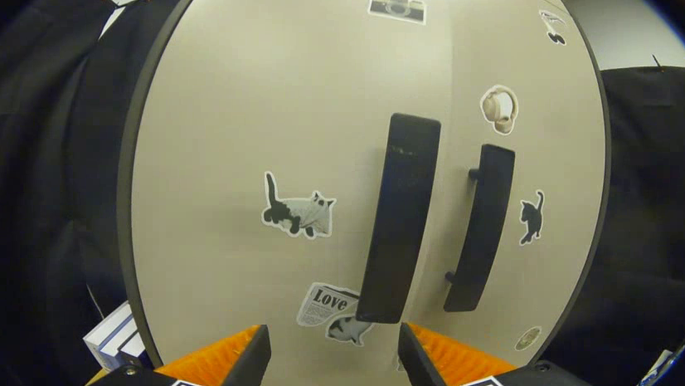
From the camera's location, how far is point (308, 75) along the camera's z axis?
0.171 m

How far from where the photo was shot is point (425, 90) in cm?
18.0

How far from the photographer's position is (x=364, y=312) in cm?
15.7

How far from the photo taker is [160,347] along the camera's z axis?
0.187m

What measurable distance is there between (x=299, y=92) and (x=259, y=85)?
30mm

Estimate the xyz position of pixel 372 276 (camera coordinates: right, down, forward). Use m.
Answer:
(0.019, 0.058, 0.153)

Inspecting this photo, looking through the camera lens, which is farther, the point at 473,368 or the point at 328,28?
the point at 328,28

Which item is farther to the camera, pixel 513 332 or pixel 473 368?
pixel 513 332

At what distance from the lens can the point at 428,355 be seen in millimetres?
99

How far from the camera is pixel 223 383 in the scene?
0.072 metres

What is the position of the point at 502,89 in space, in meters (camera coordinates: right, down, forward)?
(0.141, -0.106, 0.187)

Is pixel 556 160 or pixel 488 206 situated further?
pixel 556 160

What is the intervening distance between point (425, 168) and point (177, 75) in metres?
0.200

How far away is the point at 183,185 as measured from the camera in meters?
0.172

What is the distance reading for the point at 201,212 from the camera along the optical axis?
17.6 centimetres

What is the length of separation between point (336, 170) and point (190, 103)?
126mm

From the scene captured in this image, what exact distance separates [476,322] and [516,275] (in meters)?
0.068

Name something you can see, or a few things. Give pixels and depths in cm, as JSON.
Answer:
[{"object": "pale cabinet", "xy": [272, 107], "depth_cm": 17.2}]
